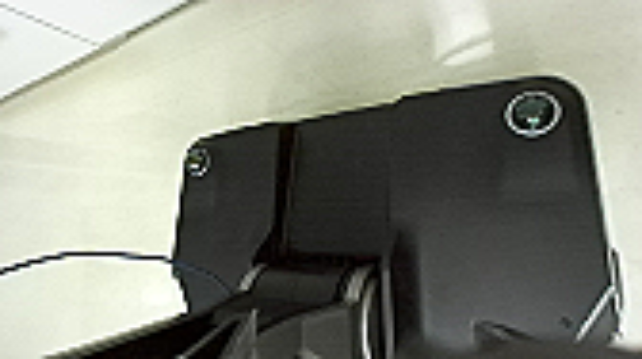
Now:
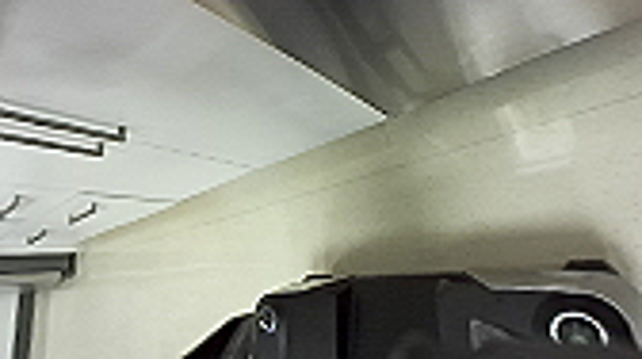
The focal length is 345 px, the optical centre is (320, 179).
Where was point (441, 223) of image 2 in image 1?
[391, 85]
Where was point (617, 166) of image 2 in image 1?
[567, 16]
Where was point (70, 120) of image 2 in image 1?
out of view
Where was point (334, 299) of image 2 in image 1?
[276, 131]
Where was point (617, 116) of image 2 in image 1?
out of view
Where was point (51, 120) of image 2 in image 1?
out of view
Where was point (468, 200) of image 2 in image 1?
[420, 59]
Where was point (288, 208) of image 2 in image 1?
[227, 83]
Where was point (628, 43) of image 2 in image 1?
out of view
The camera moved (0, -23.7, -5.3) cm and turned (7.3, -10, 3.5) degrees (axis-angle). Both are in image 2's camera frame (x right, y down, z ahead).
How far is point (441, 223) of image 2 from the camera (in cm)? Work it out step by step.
In image 1: (391, 85)
Lens distortion: small
Corrected for the turn = (391, 85) rotated by (-7.3, 10, -3.5) degrees = (449, 121)
Disparity in y = 121 - 223 = -102 px
Pixels from centre = 121 - 179 = -58 px
Depth = (focal length * move down - pixels from centre * move ahead) / disparity = (345 * (-23.7) - (-58) * (-5.3)) / (-102) = (-8176.5 - 307.4) / (-102) = -8483.9 / (-102) = 83.2 cm
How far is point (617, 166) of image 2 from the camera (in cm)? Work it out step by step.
In image 1: (567, 16)
Lens distortion: small
Corrected for the turn = (567, 16) rotated by (-7.3, 10, -3.5) degrees = (642, 29)
Disparity in y = 29 - 166 = -137 px
Pixels from centre = 29 - 179 = -150 px
Depth = (focal length * move down - pixels from centre * move ahead) / disparity = (345 * (-23.7) - (-150) * (-5.3)) / (-137) = (-8176.5 - 795) / (-137) = -8971.5 / (-137) = 65.5 cm
